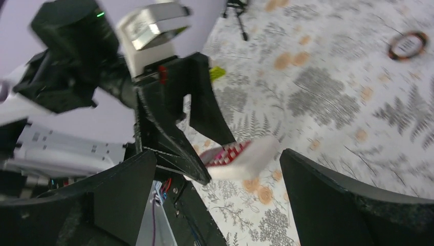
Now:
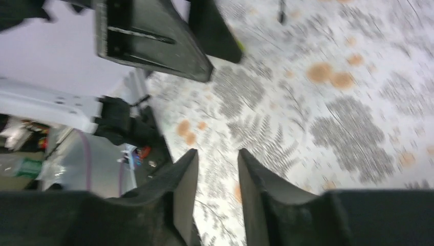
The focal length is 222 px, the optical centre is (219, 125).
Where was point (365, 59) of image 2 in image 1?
[312, 36]
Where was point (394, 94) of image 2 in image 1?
[340, 49]
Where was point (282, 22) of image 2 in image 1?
[246, 39]
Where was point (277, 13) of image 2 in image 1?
[241, 35]
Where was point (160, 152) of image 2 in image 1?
[180, 178]
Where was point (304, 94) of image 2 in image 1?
[276, 82]
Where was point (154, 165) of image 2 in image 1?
[177, 191]
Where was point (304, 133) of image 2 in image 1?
[284, 111]
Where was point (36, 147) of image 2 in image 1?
hidden
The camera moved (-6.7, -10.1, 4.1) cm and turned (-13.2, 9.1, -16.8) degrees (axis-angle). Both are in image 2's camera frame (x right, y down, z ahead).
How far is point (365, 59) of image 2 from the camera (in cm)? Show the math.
Same point in image 1: (312, 36)
Lens distortion: small
Corrected for the turn = (312, 36) rotated by (13.2, -9.1, 16.8) degrees = (311, 7)
Disparity in x = 311 - 365 = -54 px
Pixels from centre = 311 - 219 = 92 px
Depth = (focal length * move right - pixels from centre * move ahead) / disparity = (222 * (-6.7) - 92 * 4.1) / (-54) = (-1487.4 - 377.2) / (-54) = -1864.6 / (-54) = 34.5 cm
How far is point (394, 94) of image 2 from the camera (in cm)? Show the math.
Same point in image 1: (340, 49)
Lens distortion: small
Corrected for the turn = (340, 49) rotated by (13.2, -9.1, 16.8) degrees = (330, 31)
Disparity in x = 330 - 394 = -64 px
Pixels from centre = 330 - 219 = 111 px
Depth = (focal length * move right - pixels from centre * move ahead) / disparity = (222 * (-6.7) - 111 * 4.1) / (-64) = (-1487.4 - 455.1) / (-64) = -1942.5 / (-64) = 30.4 cm
